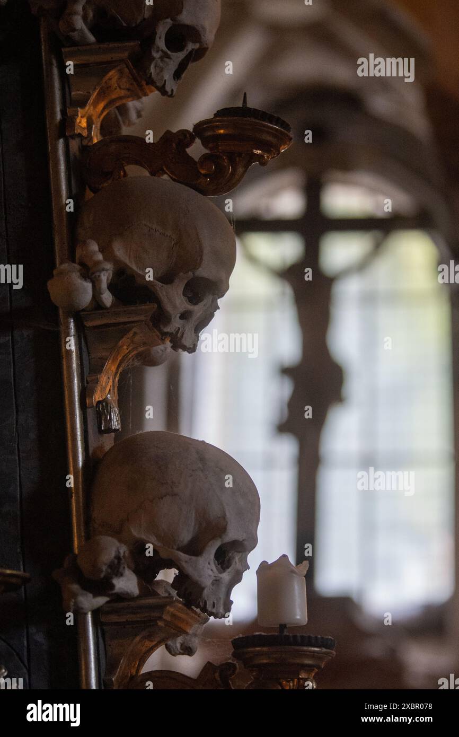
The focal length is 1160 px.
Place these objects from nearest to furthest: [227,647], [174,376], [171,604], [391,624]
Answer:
[171,604] → [227,647] → [174,376] → [391,624]

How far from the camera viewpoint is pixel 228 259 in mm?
1210

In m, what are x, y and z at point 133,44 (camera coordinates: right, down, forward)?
(-0.10, -0.34, 1.22)

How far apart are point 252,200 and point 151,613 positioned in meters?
3.25

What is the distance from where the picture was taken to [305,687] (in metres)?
1.20

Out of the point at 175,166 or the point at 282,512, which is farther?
the point at 282,512

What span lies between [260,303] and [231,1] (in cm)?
110

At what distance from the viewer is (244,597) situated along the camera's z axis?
11.5 feet

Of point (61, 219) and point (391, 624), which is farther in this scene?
point (391, 624)

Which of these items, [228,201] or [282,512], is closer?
[228,201]

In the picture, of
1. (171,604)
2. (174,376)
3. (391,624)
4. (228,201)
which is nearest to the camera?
(171,604)

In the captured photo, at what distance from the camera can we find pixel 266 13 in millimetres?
3777

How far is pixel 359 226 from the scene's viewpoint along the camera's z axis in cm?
432

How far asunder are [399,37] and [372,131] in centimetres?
44

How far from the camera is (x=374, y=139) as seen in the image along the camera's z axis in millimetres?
4172

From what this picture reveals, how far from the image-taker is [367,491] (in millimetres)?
4148

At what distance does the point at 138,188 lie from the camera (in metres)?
1.19

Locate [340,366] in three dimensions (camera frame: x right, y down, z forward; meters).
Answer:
(0.39, -0.01, 4.11)

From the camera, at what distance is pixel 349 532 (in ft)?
13.4

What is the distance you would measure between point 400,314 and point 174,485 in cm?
329

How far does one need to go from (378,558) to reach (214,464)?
292 cm

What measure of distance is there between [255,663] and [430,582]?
281 centimetres

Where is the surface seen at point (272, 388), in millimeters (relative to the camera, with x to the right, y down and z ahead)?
(148, 71, 4031)
